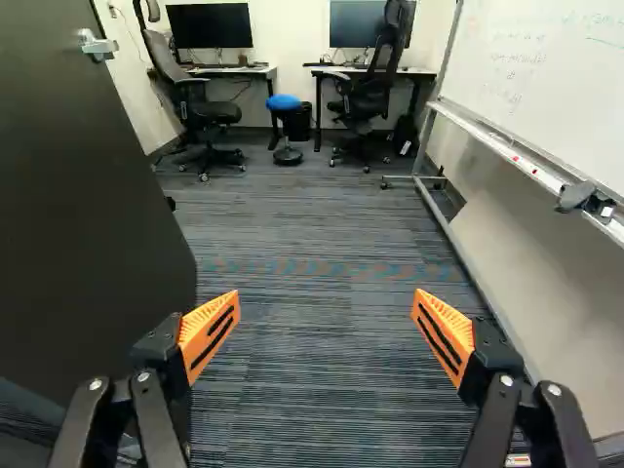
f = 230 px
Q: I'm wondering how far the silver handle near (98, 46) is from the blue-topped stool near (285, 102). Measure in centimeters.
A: around 161.9 centimeters
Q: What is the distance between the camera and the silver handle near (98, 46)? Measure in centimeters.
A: around 62.2 centimeters
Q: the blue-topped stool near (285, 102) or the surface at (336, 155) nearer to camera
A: the blue-topped stool near (285, 102)
